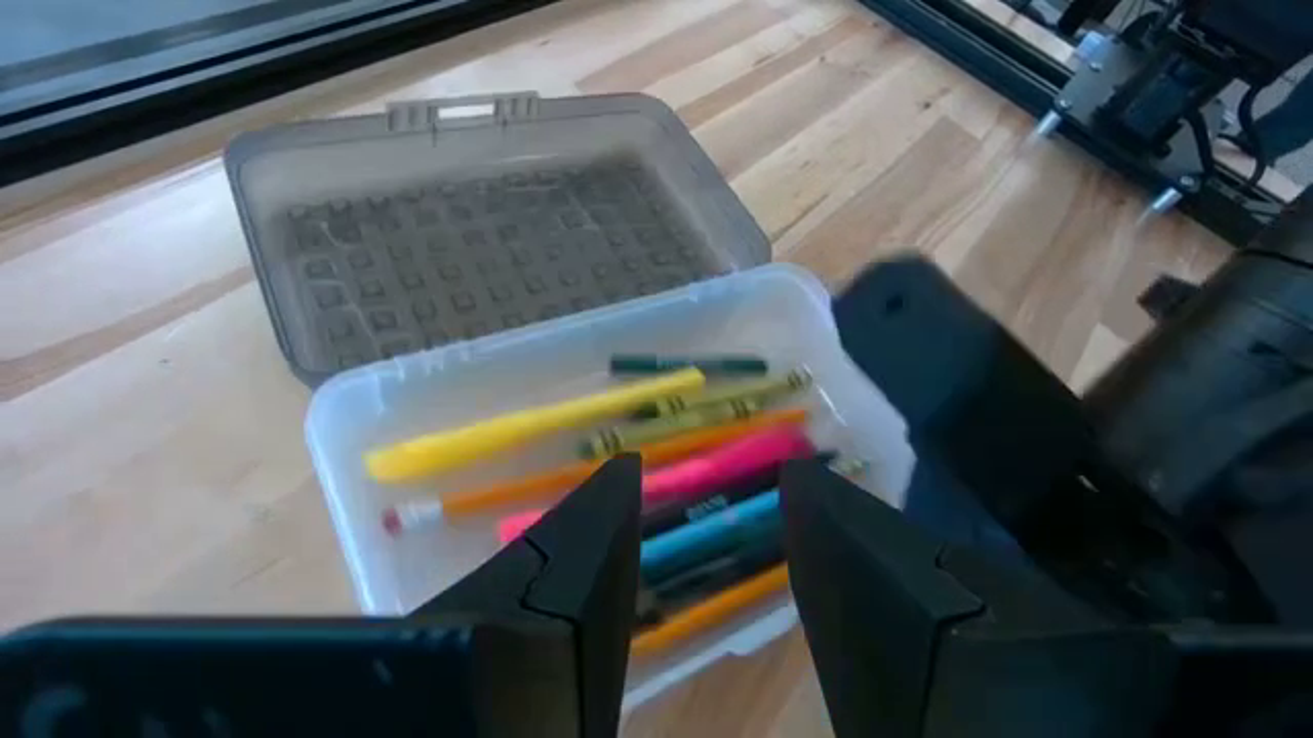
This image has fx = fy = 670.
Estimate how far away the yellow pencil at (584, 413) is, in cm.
27.6
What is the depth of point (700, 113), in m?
0.44
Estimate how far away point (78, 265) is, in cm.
26.4
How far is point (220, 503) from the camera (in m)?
0.23
